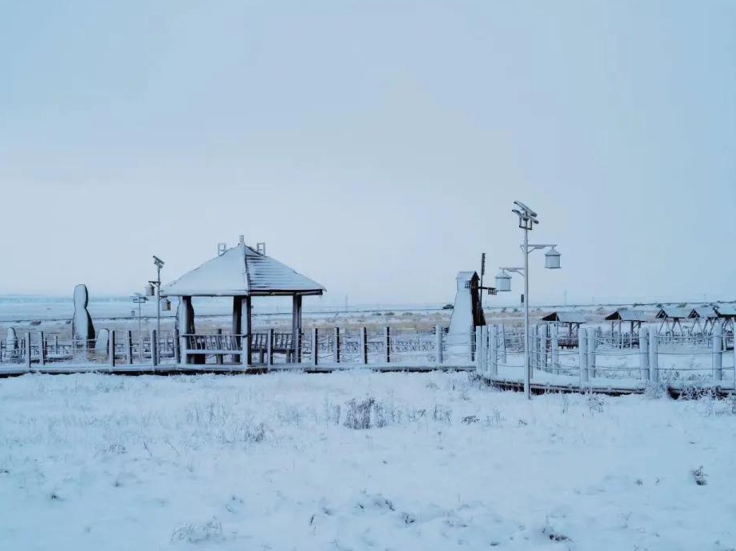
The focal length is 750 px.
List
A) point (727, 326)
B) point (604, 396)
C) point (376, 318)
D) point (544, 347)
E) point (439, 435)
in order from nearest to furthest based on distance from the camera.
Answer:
point (439, 435) < point (604, 396) < point (544, 347) < point (727, 326) < point (376, 318)

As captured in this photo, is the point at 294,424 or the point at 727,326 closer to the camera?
the point at 294,424

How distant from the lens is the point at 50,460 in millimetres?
8881

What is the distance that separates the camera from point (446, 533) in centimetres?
638

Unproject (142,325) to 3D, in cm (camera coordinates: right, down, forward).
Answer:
(-1891, 418, 6220)

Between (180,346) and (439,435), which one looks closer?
(439,435)

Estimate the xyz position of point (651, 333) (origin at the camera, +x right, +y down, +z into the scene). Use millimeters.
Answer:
(5397, 1099, 14375)

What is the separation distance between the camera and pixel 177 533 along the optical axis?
6.27m

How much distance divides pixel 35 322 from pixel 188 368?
46781 millimetres

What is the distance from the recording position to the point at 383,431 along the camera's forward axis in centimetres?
1093

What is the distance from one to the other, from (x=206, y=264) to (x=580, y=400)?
43.5 ft

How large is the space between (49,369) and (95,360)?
235 cm

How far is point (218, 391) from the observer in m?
17.5

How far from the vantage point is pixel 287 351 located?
75.6ft

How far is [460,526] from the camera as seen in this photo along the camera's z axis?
6546 millimetres

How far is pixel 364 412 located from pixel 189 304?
41.1 ft

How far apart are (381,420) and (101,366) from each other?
13.7 metres

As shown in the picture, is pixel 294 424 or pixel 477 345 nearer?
pixel 294 424

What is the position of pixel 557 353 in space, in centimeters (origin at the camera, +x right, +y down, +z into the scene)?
(430, 176, 1710)

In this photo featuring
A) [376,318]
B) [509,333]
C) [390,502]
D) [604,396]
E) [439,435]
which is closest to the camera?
[390,502]

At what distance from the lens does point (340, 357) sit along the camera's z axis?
939 inches

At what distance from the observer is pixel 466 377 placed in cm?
1933

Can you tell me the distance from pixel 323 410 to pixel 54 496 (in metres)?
6.49
